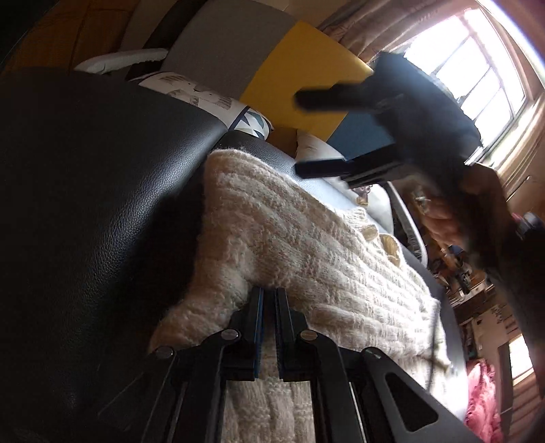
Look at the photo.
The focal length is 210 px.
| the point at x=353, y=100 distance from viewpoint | 4in |
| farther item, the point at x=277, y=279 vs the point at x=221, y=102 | The point at x=221, y=102 |
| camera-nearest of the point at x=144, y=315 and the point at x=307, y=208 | The point at x=144, y=315 |
